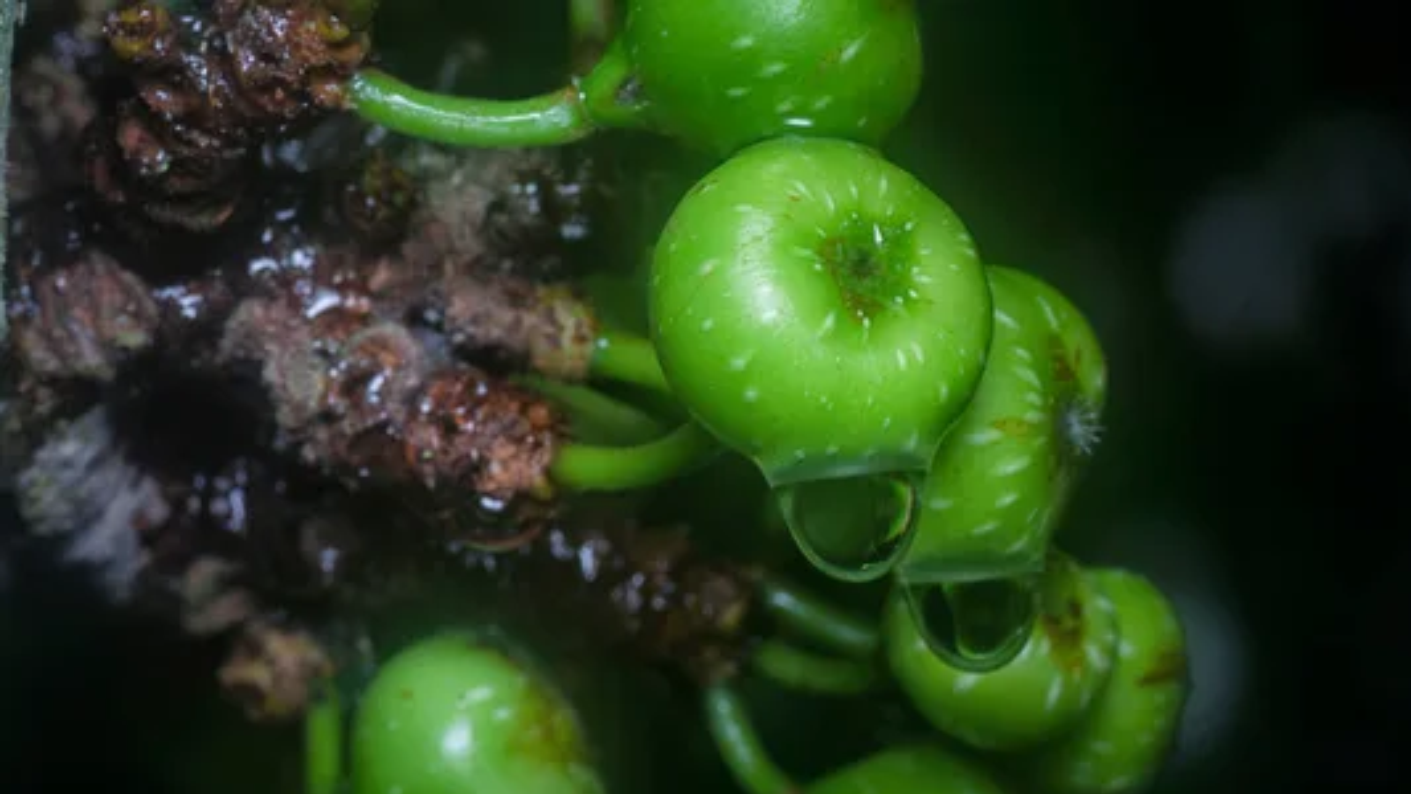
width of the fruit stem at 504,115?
I'd estimate 0.002 meters.

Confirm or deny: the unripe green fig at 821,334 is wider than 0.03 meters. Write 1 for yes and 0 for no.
0

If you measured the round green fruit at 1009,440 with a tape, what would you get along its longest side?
close to 0.013 meters

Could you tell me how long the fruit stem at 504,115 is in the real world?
I'd guess 0.012 meters.

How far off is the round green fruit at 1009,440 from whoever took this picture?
It's about 0.115 meters away.

